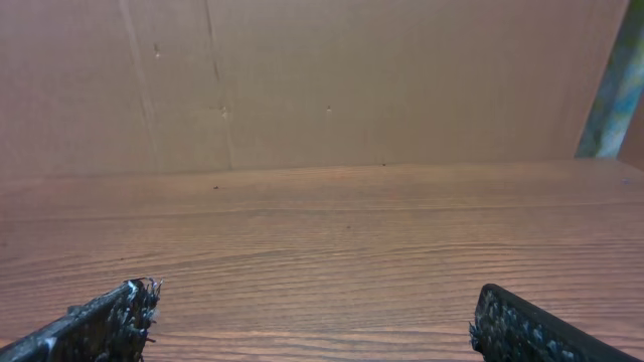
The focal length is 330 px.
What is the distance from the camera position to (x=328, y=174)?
605mm

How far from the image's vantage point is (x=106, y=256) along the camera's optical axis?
413 mm

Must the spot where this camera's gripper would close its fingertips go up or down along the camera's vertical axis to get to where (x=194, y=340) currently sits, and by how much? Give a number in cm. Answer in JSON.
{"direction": "down", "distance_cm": 11.2}

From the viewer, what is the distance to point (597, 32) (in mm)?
533

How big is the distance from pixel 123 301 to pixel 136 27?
600 millimetres

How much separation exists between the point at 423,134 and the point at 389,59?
0.151 meters

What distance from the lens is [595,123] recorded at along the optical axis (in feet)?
1.989

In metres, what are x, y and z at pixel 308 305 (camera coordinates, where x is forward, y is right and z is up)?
(0.327, -0.011, -0.126)

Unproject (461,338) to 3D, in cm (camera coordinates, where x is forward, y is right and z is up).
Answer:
(28.4, 12.4, -13.9)

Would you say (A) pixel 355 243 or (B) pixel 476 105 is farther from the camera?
(B) pixel 476 105

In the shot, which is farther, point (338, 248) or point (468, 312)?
point (338, 248)

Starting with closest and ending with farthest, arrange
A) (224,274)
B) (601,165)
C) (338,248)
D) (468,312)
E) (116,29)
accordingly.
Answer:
(468,312) < (224,274) < (338,248) < (116,29) < (601,165)

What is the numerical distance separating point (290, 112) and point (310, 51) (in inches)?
4.34

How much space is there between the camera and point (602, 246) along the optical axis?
38.3 cm

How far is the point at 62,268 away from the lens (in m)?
0.394

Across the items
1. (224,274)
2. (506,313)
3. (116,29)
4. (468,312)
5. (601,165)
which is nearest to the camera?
(506,313)

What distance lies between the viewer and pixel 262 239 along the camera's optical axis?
0.430 meters

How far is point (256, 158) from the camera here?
0.637 meters

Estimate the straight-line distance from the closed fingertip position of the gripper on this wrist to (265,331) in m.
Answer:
0.237

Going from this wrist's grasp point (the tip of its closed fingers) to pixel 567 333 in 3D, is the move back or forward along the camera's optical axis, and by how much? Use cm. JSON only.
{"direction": "back", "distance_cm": 3.1}

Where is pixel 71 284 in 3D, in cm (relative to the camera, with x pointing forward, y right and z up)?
(36.9, -28.3, -12.0)

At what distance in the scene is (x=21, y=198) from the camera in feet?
1.888

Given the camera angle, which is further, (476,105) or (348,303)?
(476,105)

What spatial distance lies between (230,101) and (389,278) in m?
0.416

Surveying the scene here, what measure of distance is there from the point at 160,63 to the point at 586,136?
2.602 ft

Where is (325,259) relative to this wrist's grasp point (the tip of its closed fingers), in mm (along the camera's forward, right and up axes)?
(293, 7, -61)

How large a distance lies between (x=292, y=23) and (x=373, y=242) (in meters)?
0.377
